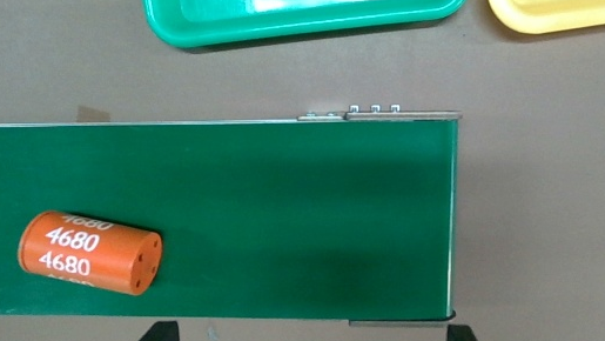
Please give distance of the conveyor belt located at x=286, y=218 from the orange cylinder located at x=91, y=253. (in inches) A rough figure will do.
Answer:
5 in
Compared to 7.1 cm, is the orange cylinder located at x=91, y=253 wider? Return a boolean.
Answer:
false
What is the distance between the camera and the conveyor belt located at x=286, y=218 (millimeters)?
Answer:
330 mm
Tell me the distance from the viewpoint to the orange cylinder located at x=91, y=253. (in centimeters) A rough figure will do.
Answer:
31 cm
